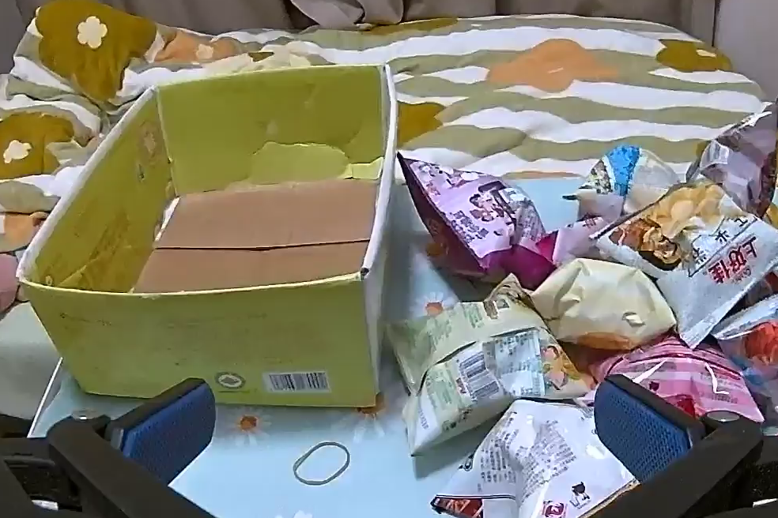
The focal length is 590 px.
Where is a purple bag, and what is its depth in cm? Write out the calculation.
Location: (478, 214)
Edges: (418, 213), (555, 243)
Size in pixels = √((555 − 418)² + (243 − 213)²) = 140 px
Real size ≈ 11.2 cm
Distance = focal length × real size / size in pixels = 590 × 11.2 / 140 = 47.2 cm
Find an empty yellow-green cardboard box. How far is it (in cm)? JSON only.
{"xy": [225, 301], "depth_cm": 32.5}
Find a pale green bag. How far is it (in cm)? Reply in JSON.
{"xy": [478, 372], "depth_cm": 35.1}
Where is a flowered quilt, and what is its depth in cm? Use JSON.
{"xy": [534, 80], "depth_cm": 116.4}
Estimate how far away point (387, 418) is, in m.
0.397
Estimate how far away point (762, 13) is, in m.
1.232
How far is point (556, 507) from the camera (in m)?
0.266
